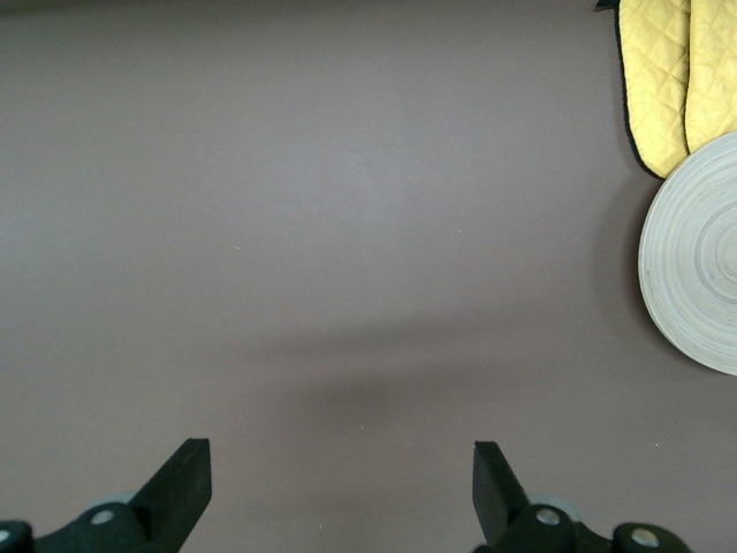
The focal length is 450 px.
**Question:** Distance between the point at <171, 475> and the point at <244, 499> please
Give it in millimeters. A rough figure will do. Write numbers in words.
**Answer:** Five hundred thirty-six millimetres

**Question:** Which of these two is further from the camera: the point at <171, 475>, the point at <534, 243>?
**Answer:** The point at <534, 243>

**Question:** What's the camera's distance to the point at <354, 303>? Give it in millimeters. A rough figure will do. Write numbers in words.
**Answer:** Five hundred sixty-three millimetres

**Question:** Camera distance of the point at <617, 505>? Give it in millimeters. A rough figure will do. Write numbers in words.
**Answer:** Five hundred eighty-nine millimetres

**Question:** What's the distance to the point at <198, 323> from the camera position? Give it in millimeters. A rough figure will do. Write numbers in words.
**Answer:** Five hundred seventy millimetres

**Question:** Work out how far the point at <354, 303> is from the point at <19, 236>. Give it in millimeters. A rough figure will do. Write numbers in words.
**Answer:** Four hundred thirty-four millimetres

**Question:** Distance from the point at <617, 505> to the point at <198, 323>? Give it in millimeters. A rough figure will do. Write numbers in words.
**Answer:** Six hundred two millimetres

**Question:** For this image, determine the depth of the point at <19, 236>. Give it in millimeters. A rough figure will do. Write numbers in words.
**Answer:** Five hundred sixty-two millimetres

